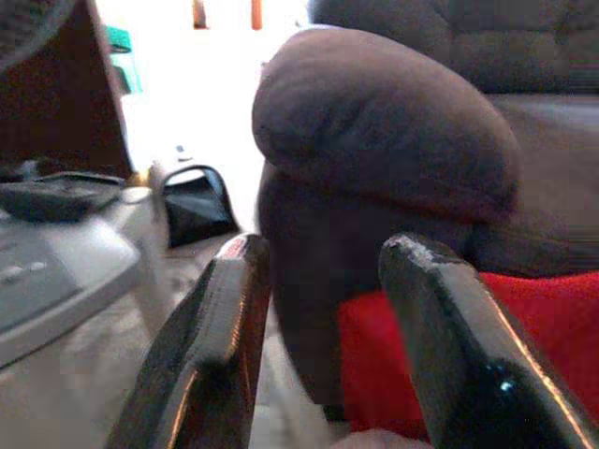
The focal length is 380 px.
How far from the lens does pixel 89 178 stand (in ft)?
1.891

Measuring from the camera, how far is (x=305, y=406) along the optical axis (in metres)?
0.710

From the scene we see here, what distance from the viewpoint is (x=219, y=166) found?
3.355 feet

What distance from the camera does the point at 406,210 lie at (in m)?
0.370

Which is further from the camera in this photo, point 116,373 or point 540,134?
point 116,373

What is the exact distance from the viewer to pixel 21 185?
432 millimetres

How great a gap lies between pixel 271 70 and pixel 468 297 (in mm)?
340

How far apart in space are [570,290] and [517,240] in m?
0.169

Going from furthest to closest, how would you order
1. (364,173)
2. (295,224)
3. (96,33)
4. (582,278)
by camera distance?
(96,33) → (295,224) → (364,173) → (582,278)

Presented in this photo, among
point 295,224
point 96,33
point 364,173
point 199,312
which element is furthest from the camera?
point 96,33

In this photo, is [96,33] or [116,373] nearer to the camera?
[116,373]

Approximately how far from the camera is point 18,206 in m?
0.422

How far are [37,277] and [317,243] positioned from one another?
280 millimetres

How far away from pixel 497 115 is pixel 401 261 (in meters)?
0.331

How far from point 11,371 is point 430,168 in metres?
0.422

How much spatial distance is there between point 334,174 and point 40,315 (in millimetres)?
300

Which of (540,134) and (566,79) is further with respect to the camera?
(566,79)

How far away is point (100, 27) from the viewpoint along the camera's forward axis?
2.988 feet

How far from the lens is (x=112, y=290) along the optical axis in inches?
15.82

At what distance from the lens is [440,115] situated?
12.56 inches

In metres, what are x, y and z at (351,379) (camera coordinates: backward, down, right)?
(-0.412, 0.167, 0.055)

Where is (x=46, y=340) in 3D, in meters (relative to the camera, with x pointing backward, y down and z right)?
(-0.355, 0.107, -0.241)

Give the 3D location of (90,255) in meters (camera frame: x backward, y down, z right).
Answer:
(-0.408, 0.032, -0.229)
